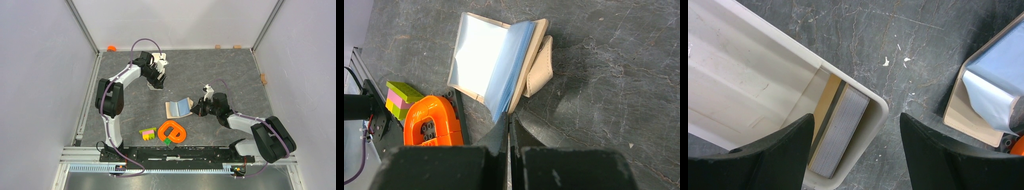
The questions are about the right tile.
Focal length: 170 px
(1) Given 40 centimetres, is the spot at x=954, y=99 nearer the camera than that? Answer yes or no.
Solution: Yes.
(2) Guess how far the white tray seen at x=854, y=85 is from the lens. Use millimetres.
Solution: Approx. 134 millimetres.
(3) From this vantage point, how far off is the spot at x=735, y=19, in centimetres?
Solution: Approx. 15.9 centimetres.
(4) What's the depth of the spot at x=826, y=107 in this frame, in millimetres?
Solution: Approx. 161 millimetres.
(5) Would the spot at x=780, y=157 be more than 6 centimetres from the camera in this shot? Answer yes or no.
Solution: Yes.
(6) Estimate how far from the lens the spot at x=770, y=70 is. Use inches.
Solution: Approx. 6.8 inches.
